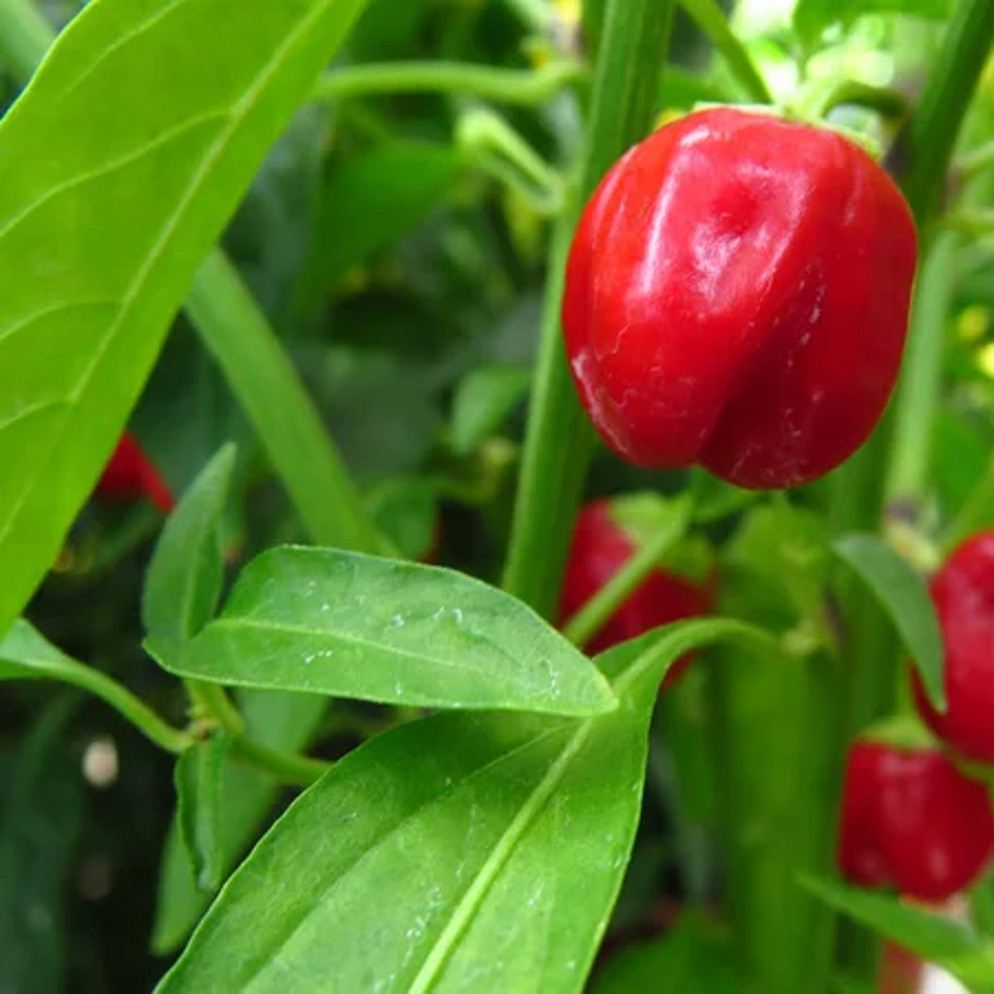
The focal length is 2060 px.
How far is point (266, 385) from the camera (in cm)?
26.2
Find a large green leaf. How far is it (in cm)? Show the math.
Position in the image: (387, 637)
Edges: (149, 646), (595, 668)
Apparent size = √((595 − 149)² + (668 − 646)²) = 447 px
True size ≈ 4.2 cm
Depth = focal length × true size ÷ apparent size = 2060 × 4.2 ÷ 447 = 19.4 cm
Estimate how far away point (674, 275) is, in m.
0.20
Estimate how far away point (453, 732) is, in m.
0.20
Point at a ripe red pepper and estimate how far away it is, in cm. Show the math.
Position in the image: (738, 299)
Edges: (699, 462), (787, 122)
Apparent size = √((787 − 699)² + (462 − 122)²) = 351 px
True size ≈ 3.6 cm
Depth = focal length × true size ÷ apparent size = 2060 × 3.6 ÷ 351 = 21.1 cm
